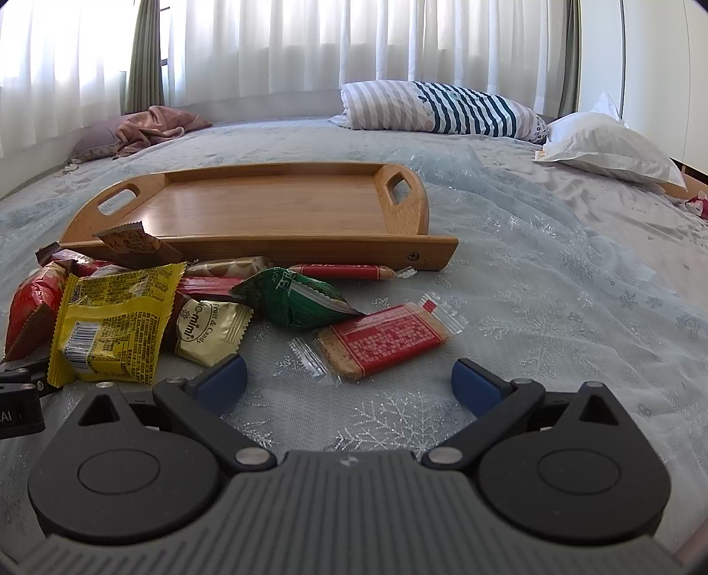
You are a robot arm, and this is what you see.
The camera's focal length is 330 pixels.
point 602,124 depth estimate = 68 cm
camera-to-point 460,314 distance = 19 cm
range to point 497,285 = 21 cm
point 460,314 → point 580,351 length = 8 cm
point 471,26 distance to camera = 124 cm
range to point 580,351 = 15 cm
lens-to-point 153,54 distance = 116 cm
